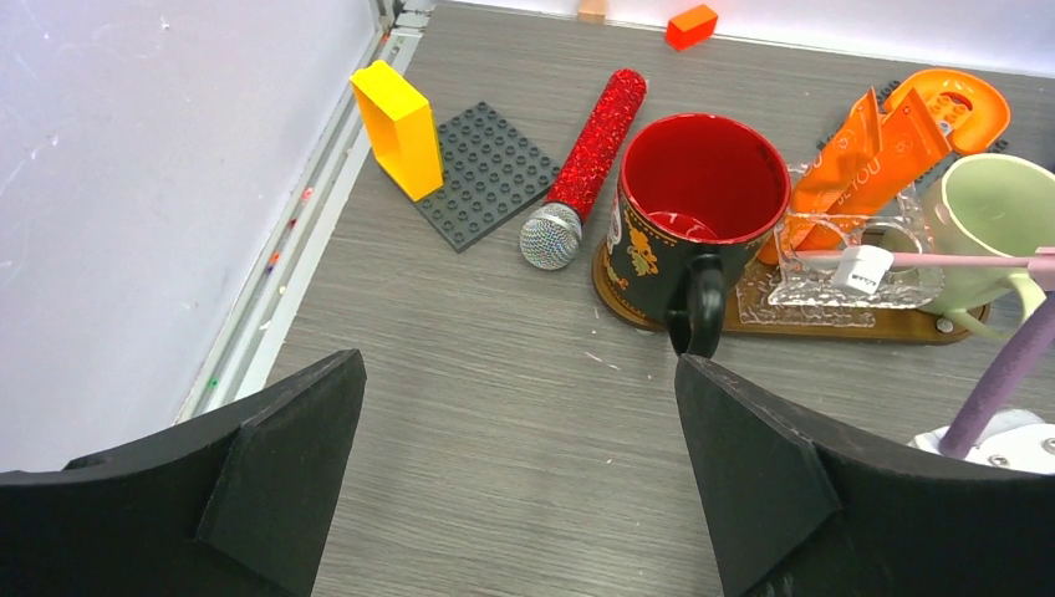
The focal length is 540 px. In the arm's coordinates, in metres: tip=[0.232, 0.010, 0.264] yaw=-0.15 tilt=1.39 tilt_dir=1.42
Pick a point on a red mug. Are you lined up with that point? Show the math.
Red mug: at (704, 183)
Spot straight below the gripper: (523, 508)
Gap right in the picture ≈ 0.134 m
Gap up in the picture ≈ 0.211 m
Picture right, in the arm's axes = (cos(yaw), sin(yaw)) = (cos(-0.15), sin(-0.15)) = (0.989, -0.149)
Picture up, in the arm's axes = (-sin(yaw), cos(yaw)) = (0.149, 0.989)
Move = gap right × picture right + gap up × picture up = 0.134 × (0.989, -0.149) + 0.211 × (0.149, 0.989) = (0.164, 0.189) m
Target = tip + move = (0.232, 0.010) + (0.164, 0.189) = (0.396, 0.199) m
Distance to move = √(0.164² + 0.189²) = 0.250 m
Lined up (within 0.02 m)? 0.250 ≥ 0.02, so no
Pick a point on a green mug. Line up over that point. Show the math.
Green mug: at (990, 199)
Spot straight below the gripper: (523, 508)
Gap right in the picture ≈ 0.337 m
Gap up in the picture ≈ 0.192 m
Picture right, in the arm's axes = (cos(yaw), sin(yaw)) = (cos(-0.15), sin(-0.15)) = (0.989, -0.149)
Picture up, in the arm's axes = (-sin(yaw), cos(yaw)) = (0.149, 0.989)
Move = gap right × picture right + gap up × picture up = 0.337 × (0.989, -0.149) + 0.192 × (0.149, 0.989) = (0.362, 0.140) m
Target = tip + move = (0.232, 0.010) + (0.362, 0.140) = (0.594, 0.150) m
Distance to move = √(0.362² + 0.140²) = 0.388 m
Lined up to begin with (within 0.02 m)? 0.388 ≥ 0.02, so no
